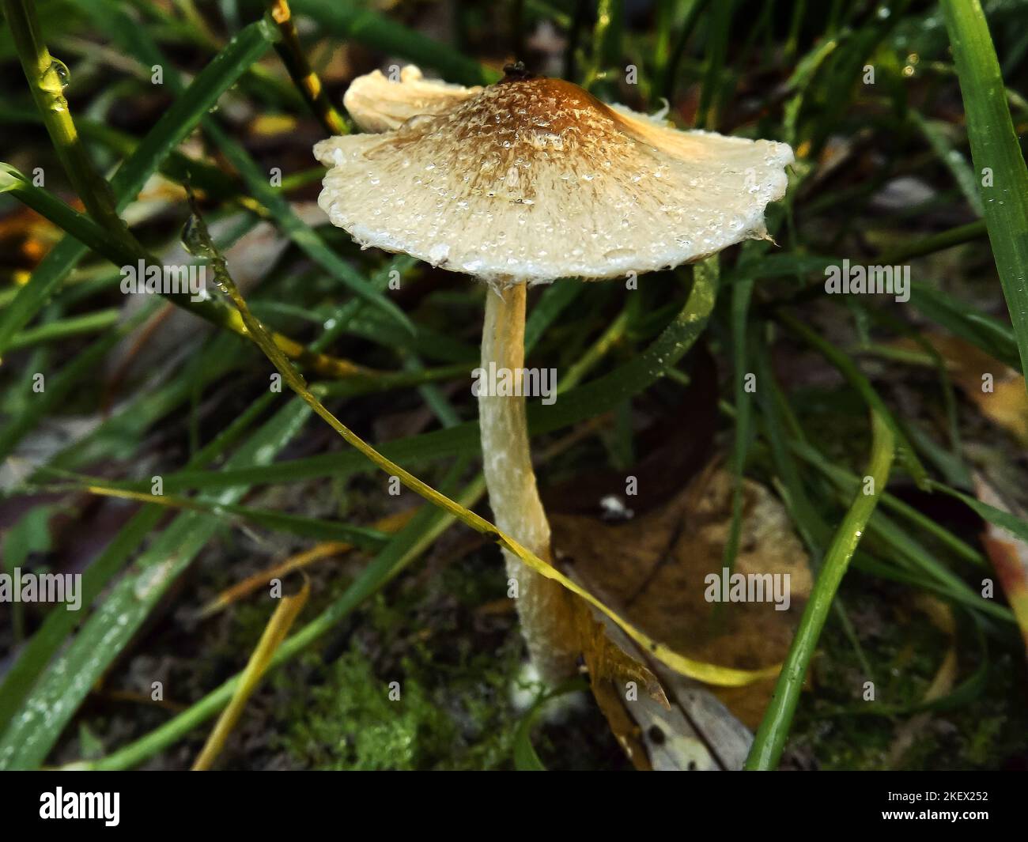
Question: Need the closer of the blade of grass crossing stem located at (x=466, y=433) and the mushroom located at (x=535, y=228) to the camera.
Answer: the mushroom

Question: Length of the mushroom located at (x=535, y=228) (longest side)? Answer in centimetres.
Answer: 5 centimetres

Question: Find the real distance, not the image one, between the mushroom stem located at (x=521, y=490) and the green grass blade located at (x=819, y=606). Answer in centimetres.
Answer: 3 centimetres

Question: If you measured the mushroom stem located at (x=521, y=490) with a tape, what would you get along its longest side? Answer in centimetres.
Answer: 3 centimetres

